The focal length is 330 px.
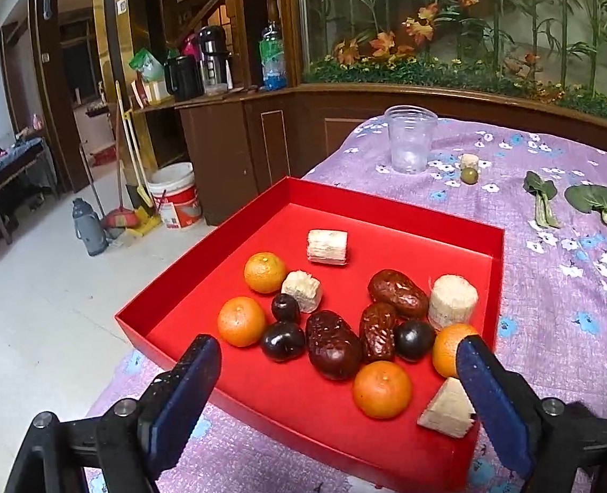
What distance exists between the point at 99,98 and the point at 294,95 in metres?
3.881

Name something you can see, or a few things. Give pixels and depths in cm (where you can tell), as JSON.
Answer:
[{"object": "red tray", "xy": [394, 216], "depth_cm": 31.1}, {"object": "clear plastic cup", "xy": [411, 138]}, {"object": "small green fruit", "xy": [470, 174], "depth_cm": 39.7}]

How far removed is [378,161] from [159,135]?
1.851 m

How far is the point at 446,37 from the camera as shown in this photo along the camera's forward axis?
1050mm

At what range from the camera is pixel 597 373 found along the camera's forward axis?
153 mm

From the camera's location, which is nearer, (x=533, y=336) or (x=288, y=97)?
(x=533, y=336)

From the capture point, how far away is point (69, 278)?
1653 mm

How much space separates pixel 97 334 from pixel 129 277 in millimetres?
402

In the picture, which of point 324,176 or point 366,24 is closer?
point 324,176

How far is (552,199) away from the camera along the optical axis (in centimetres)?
35.1

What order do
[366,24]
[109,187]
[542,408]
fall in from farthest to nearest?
[109,187] > [366,24] > [542,408]

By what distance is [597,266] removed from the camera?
239mm

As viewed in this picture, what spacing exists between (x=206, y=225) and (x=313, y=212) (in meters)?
1.665

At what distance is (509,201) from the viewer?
35.5cm

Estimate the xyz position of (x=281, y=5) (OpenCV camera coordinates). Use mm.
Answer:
(-128, -1067, 1172)

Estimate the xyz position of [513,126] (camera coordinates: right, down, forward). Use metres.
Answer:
(0.838, -0.495, 1.062)

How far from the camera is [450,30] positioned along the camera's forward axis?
3.352 feet

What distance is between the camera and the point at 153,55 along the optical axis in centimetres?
163.6
